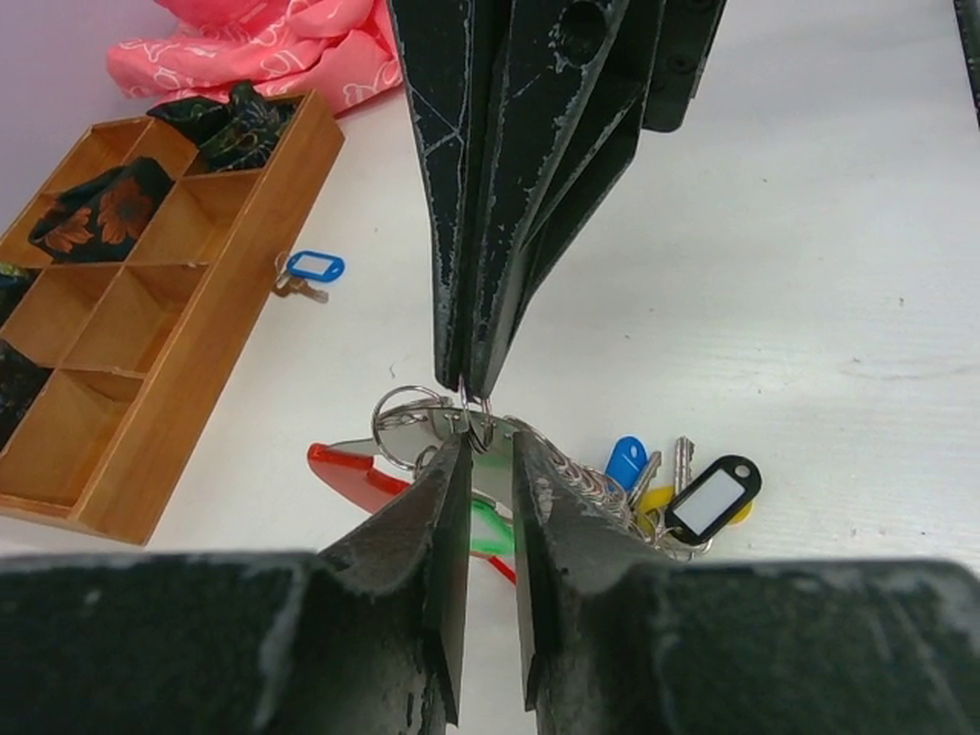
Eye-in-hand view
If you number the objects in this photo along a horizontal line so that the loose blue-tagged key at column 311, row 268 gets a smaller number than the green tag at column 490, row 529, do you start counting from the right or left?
left
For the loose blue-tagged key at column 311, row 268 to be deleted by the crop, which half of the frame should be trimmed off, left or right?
left
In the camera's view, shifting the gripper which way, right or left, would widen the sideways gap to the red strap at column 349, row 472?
right
